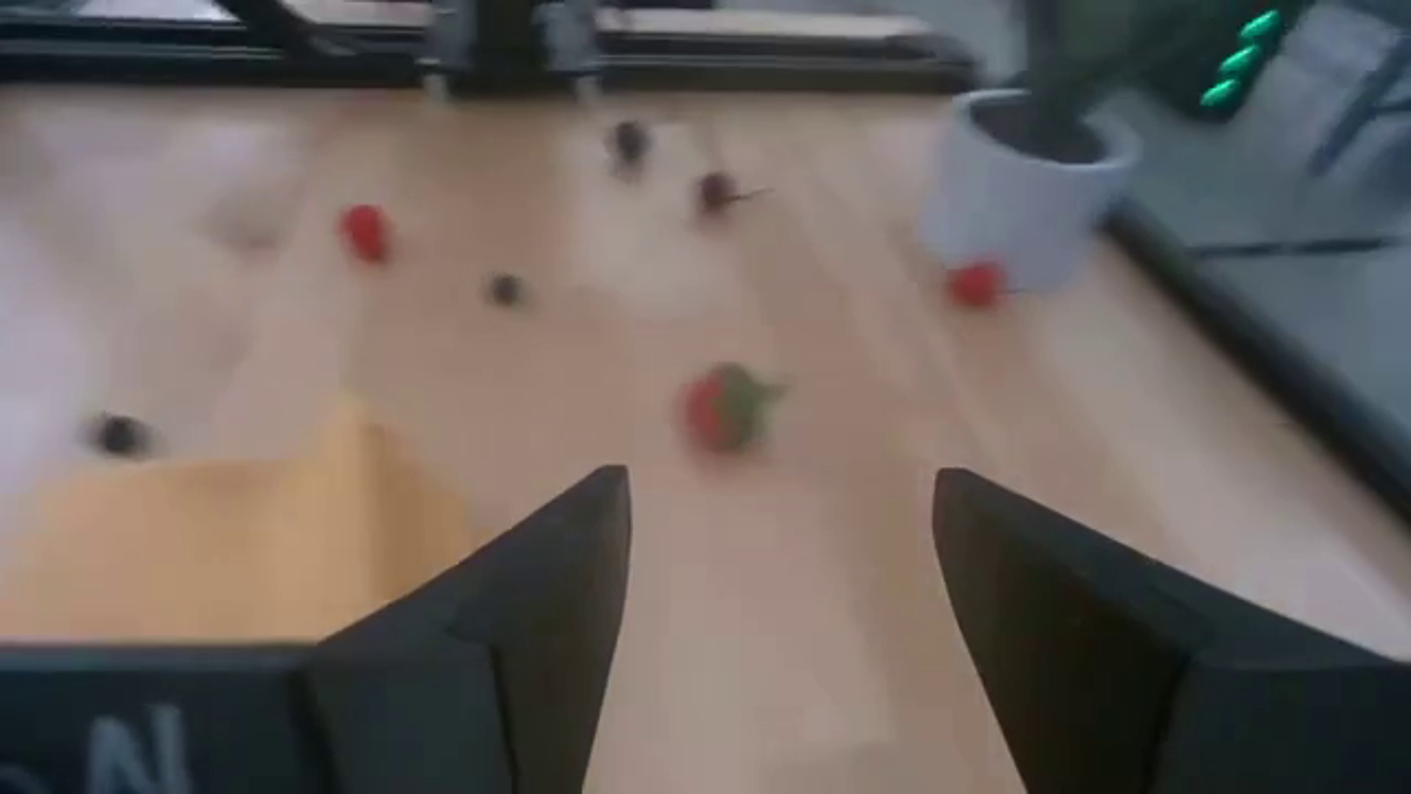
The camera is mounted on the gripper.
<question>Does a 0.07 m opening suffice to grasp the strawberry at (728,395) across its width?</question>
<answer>Yes.</answer>
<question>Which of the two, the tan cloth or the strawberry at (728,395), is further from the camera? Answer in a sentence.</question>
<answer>Checking the tan cloth against the strawberry at (728,395), the farther from the camera turns out to be the strawberry.</answer>
